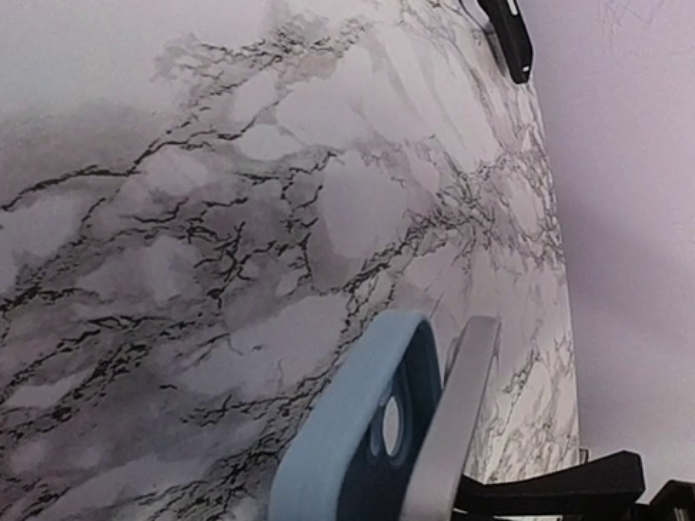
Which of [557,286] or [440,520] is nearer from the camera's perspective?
[440,520]

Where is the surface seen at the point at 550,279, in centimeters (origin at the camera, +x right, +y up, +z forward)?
(19.8, -1.7, 44.4)

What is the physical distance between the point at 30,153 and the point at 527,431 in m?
0.362

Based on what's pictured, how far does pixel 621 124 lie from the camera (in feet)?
1.707

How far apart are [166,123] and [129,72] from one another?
1.8 cm

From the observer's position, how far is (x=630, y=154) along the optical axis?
0.519 m

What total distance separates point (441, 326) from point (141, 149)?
6.73 inches

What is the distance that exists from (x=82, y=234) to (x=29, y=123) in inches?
1.15

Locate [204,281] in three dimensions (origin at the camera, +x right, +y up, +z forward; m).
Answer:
(-0.039, -0.006, 0.129)

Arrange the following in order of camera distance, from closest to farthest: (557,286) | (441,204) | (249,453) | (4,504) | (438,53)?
(4,504) → (249,453) → (441,204) → (438,53) → (557,286)

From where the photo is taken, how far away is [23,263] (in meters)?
0.089

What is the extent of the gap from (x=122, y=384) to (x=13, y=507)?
0.130 ft

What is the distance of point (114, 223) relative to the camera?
10.9cm

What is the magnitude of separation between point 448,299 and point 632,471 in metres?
0.133

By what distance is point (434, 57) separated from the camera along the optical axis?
274 mm

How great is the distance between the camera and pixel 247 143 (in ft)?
0.485

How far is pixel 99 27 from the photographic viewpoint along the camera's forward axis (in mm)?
107

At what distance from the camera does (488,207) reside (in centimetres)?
31.6

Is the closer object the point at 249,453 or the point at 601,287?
the point at 249,453

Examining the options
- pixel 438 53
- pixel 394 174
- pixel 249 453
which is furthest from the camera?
pixel 438 53

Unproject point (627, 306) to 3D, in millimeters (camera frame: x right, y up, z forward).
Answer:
(354, -54, 538)

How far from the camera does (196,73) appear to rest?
133 millimetres
